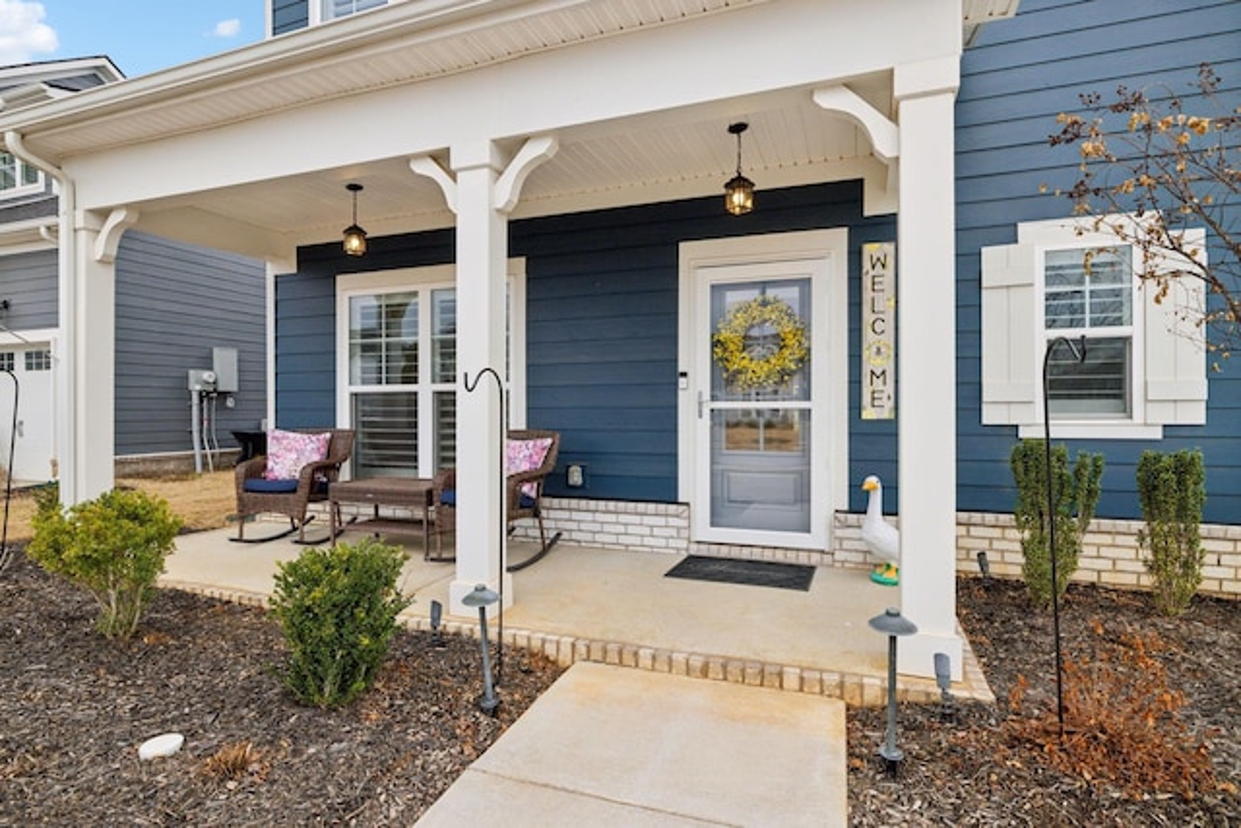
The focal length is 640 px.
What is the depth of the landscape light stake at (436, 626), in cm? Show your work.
Edges: (435, 599), (437, 647)
Real size: about 22.7 cm
Size in pixels = sqrt((437 - 435)^2 + (647 - 599)^2) = 48 px
Depth = focal length * real size / size in pixels = 640 * 22.7 / 48 = 302.7 cm
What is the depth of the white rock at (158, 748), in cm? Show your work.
Edges: (137, 752), (184, 740)
Real size: about 16.4 cm
Size in pixels = sqrt((184 - 137)^2 + (752 - 740)^2) = 49 px
Depth = focal length * real size / size in pixels = 640 * 16.4 / 49 = 214.2 cm
